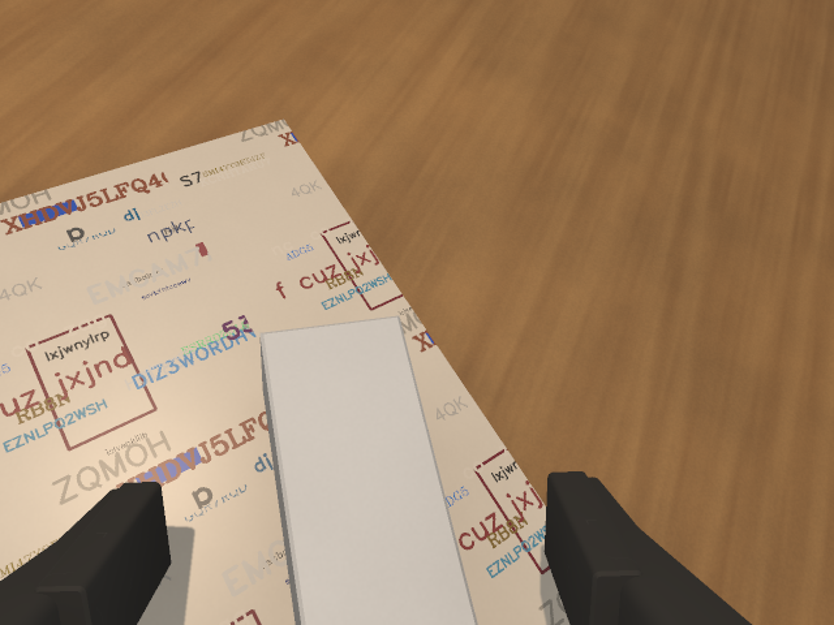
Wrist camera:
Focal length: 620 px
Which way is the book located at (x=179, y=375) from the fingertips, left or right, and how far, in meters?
left by 0.045 meters
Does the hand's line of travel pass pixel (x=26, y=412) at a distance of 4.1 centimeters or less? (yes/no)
no
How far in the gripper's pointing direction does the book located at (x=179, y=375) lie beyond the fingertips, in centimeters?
3.5 centimeters
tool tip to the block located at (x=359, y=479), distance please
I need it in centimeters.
1.2 centimeters
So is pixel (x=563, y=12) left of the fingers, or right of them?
right
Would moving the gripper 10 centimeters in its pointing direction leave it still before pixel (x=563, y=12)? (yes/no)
yes
